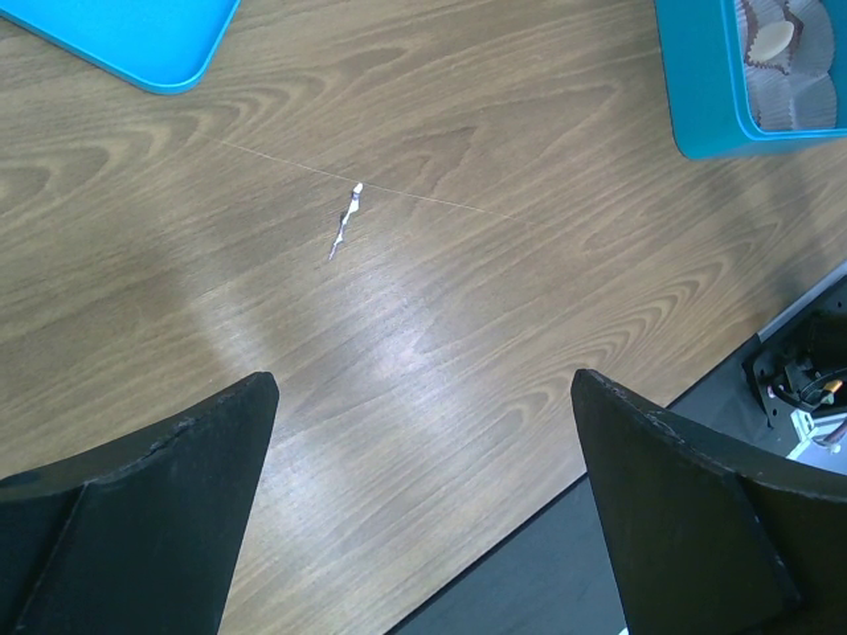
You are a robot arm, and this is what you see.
If one arm comes in from the left edge of the photo and another from the right, which arm is farther from the blue tray at x=156, y=45, left or right? Right.
For a person standing where the camera is and facing the same way, which hand, left or right, is nearer to the blue tray at x=156, y=45? Left.
